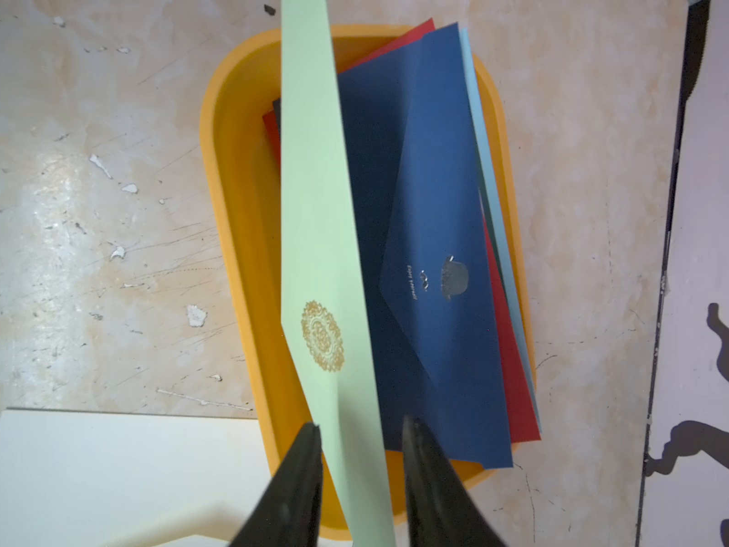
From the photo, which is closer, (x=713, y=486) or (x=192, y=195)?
(x=192, y=195)

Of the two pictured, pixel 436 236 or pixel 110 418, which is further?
pixel 110 418

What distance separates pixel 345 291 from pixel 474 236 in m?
0.09

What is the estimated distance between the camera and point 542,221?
27.5 centimetres

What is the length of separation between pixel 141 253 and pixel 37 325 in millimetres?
64

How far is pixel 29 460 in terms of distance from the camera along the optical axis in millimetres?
175

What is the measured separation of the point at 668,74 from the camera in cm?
31.2

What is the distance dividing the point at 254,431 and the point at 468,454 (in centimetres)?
14.0

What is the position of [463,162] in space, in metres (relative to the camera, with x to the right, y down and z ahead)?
(0.048, -0.051, 0.148)

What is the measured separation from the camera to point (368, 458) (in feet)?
0.34

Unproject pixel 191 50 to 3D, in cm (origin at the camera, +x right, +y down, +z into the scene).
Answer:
(-10.7, -12.9, 18.4)

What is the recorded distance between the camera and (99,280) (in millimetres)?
179

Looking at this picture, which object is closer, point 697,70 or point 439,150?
point 439,150

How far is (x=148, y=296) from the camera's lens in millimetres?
187

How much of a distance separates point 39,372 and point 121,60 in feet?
0.57

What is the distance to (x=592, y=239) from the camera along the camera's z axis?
0.29 metres

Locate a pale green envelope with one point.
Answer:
(313, 213)

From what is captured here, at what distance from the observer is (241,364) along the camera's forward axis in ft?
0.68
